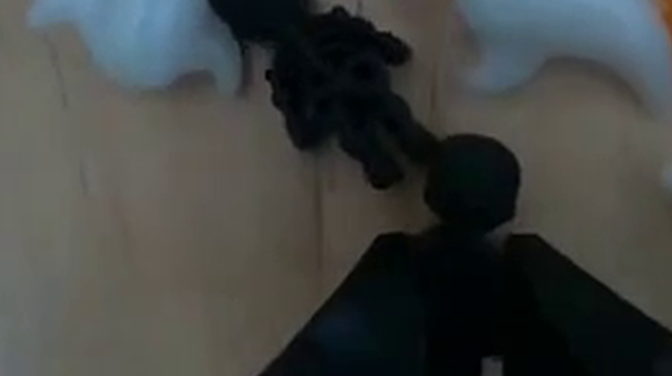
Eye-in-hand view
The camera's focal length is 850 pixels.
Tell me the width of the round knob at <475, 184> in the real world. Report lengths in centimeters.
1.2 centimeters
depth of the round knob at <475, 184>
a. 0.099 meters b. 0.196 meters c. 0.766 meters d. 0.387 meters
a. 0.099 meters
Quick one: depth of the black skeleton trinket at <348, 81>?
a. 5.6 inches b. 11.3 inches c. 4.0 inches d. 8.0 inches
c. 4.0 inches
